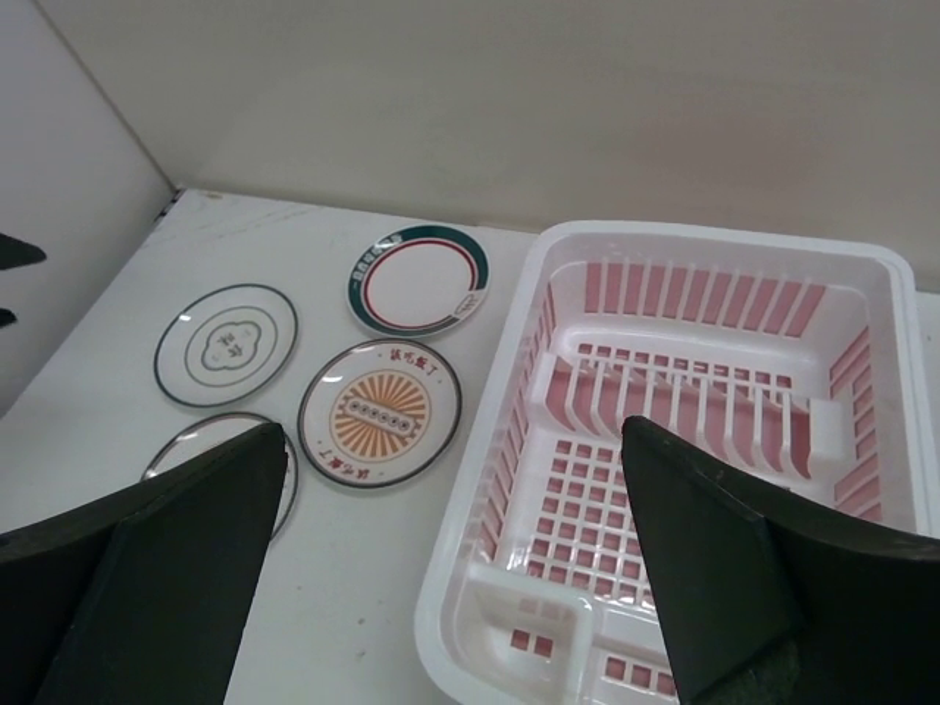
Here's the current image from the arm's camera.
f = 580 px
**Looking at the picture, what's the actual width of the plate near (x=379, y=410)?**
approx. 17.6 centimeters

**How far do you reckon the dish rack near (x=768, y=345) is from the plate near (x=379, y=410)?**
approx. 41.0 centimeters

